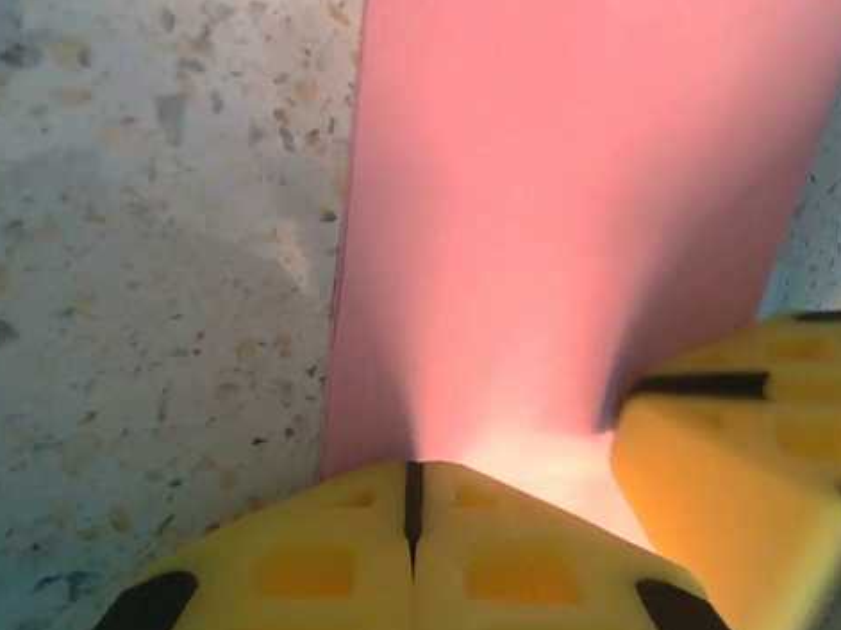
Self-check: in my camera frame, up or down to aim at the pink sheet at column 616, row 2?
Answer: Go up.
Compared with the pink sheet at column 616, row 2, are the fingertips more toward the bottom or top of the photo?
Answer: The fingertips are nearer the bottom of the photo than the pink sheet at column 616, row 2.
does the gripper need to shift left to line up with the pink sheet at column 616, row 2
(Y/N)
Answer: N.
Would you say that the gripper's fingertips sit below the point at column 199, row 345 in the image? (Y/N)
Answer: Y.
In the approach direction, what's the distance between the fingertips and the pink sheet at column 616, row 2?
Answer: About 2.7 centimeters along the axis.
